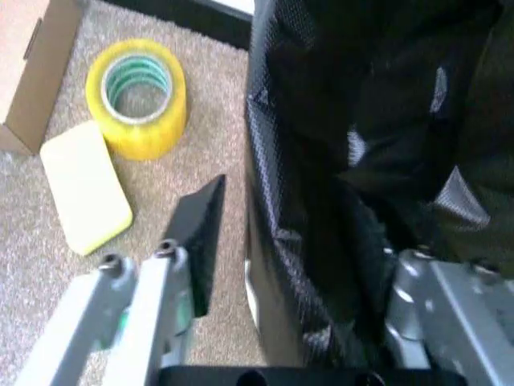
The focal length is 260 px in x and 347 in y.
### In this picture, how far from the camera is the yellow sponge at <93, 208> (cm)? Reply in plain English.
Estimated at 29.8 cm.

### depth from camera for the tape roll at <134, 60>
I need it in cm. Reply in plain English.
The depth is 35.2 cm.

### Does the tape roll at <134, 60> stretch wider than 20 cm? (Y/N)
N.

